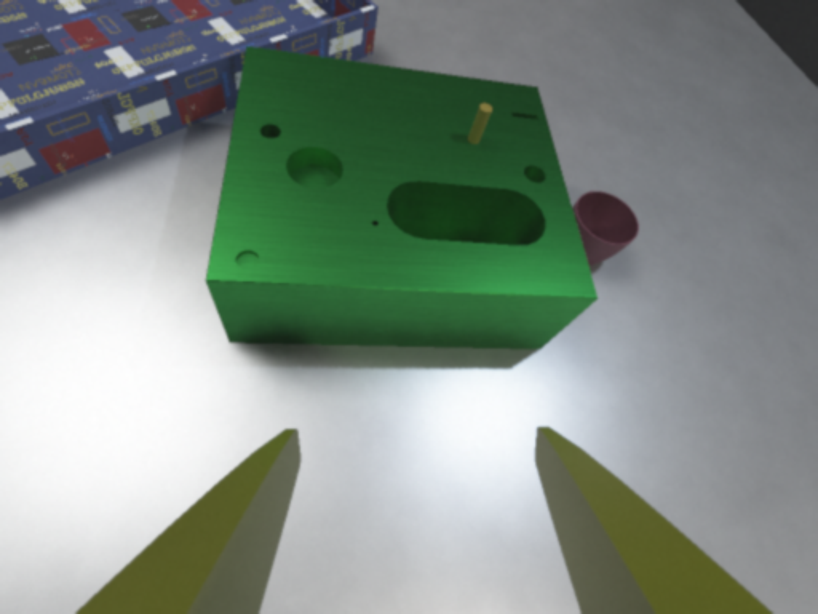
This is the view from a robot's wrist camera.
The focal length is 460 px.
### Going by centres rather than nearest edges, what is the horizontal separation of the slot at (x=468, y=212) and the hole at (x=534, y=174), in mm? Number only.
65

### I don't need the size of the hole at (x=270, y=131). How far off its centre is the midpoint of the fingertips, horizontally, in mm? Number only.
215

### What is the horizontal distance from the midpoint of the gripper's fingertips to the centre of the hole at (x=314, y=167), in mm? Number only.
182

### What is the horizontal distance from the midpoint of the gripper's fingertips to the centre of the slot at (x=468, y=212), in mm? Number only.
163

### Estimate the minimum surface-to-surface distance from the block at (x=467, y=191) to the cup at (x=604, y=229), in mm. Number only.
31

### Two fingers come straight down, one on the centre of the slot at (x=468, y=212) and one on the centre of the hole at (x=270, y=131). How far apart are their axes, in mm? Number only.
133

